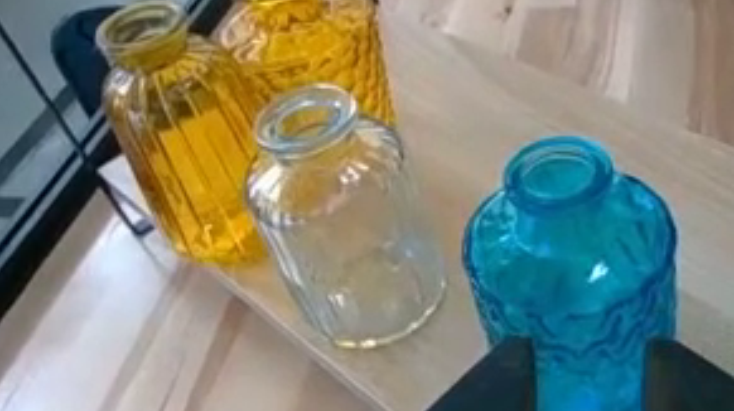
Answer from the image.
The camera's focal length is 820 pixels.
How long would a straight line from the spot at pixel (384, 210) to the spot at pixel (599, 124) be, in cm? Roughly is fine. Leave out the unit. 15
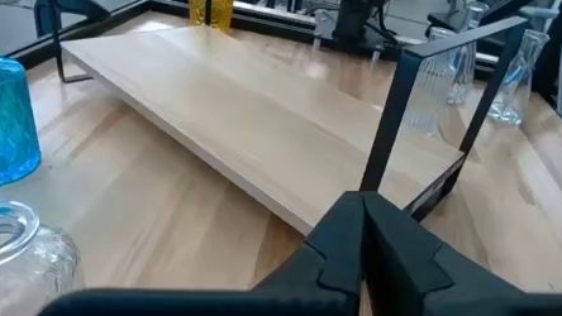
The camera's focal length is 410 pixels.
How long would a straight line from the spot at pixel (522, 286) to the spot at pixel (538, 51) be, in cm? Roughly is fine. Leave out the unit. 37
